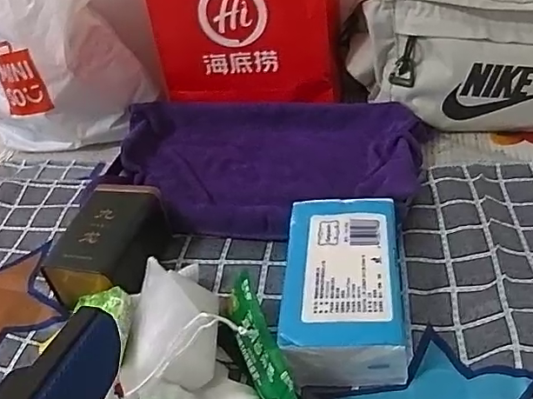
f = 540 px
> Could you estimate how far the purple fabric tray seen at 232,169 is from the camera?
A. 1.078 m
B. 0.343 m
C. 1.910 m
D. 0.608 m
D. 0.608 m
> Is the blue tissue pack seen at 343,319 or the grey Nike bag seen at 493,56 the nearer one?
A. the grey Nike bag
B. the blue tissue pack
B. the blue tissue pack
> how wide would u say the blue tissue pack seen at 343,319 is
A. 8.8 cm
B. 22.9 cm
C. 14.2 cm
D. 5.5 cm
A. 8.8 cm
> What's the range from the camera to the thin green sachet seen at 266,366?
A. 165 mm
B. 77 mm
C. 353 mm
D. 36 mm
C. 353 mm
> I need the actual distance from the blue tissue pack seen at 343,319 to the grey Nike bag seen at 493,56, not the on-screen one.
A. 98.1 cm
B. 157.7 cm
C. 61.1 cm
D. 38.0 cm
D. 38.0 cm
